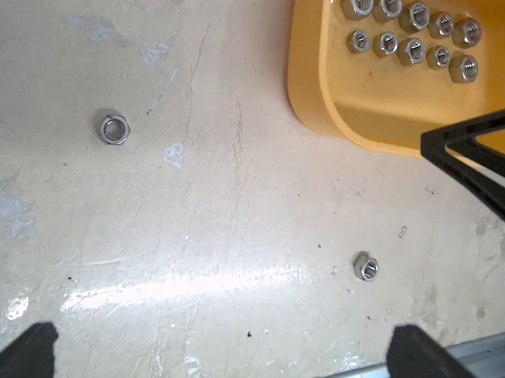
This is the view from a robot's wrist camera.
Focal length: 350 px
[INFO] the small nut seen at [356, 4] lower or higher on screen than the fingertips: Higher
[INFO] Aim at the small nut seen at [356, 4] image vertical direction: Up
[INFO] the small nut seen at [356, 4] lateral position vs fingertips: 10.9 centimeters right
